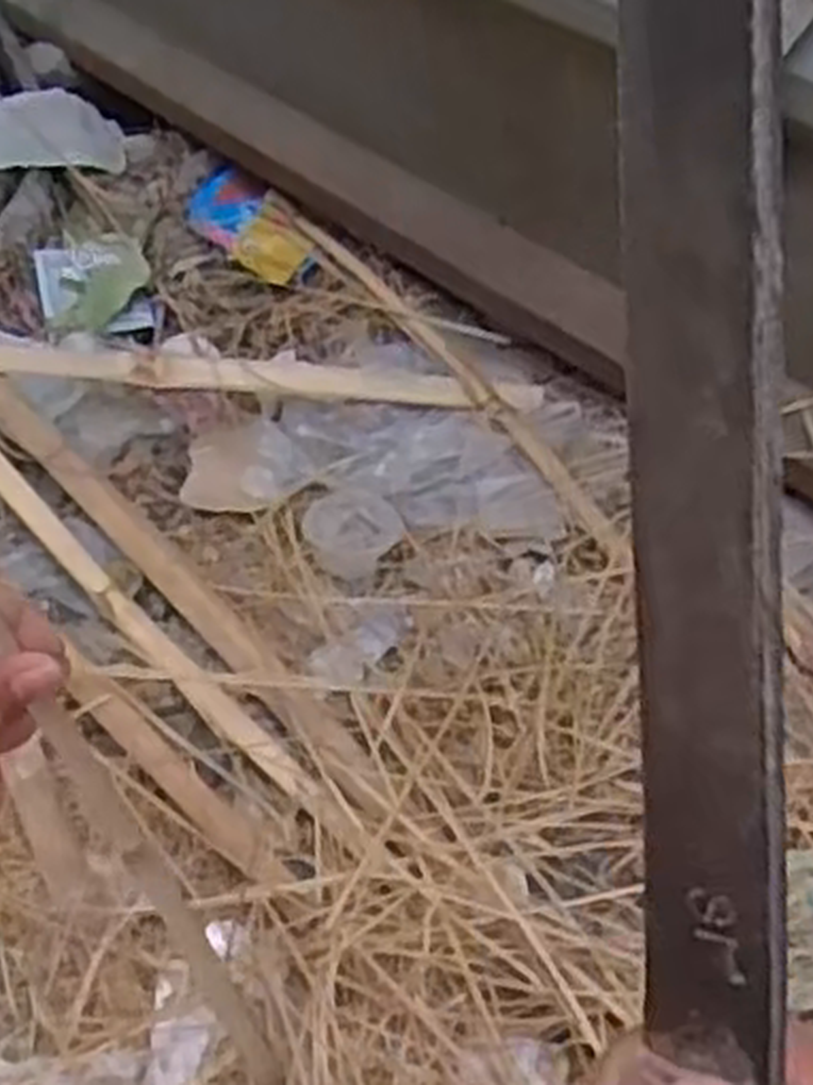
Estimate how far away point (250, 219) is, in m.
1.150
